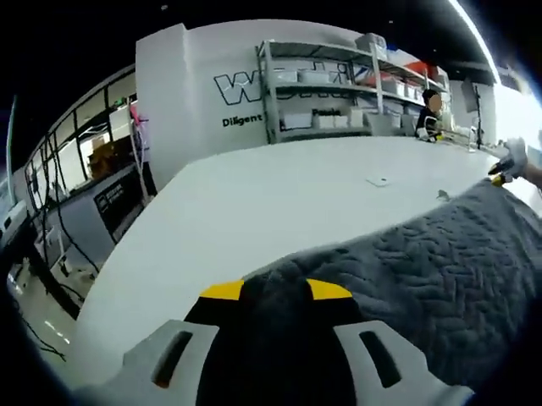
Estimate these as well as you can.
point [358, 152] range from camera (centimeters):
51
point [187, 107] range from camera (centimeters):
186
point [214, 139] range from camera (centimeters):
221
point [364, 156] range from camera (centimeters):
47
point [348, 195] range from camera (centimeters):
26
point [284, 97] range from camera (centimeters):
221
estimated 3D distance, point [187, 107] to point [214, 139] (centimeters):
59
